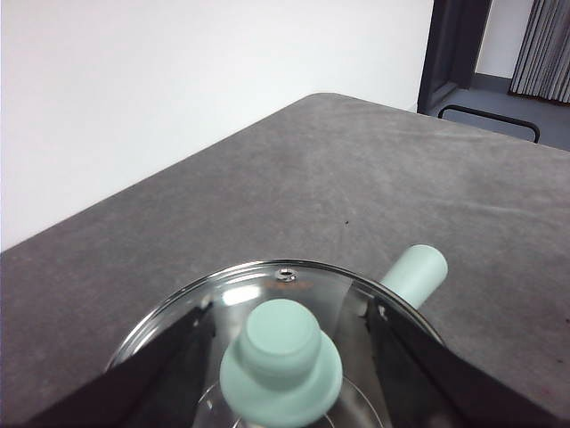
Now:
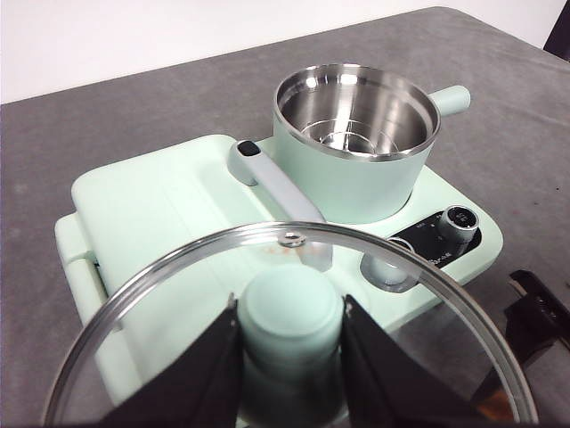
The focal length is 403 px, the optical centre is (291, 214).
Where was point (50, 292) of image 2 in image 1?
out of view
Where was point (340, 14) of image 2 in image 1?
[207, 131]
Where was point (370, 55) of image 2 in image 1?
[257, 175]
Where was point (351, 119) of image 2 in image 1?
hidden
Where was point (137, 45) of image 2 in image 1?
out of view
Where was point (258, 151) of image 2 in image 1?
out of view
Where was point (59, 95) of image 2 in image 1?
out of view
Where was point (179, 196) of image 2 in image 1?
out of view
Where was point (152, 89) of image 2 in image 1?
out of view
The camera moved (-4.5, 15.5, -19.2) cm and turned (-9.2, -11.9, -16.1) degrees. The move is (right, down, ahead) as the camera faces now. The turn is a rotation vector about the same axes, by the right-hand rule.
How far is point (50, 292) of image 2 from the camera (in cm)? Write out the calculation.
Match in image 1: out of view, so can't triangulate
Estimated depth ≈ 38.4 cm
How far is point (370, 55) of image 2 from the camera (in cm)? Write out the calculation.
Match in image 1: (257, 175)
Lens distortion: small
Without the rotation = (257, 175) rotated by (9.2, 11.9, 16.1) degrees = (362, 112)
Disparity in y = 112 − 55 = 57 px
Pixels from centre = 112 − 214 = -102 px
Depth = (focal length × move down − pixels from centre × move ahead) / disparity = (403 × 15.5 − (-102) × (-19.2)) / 57 = (6246.5 − 1958.4) / 57 = 4288.1 / 57 = 75.2 cm
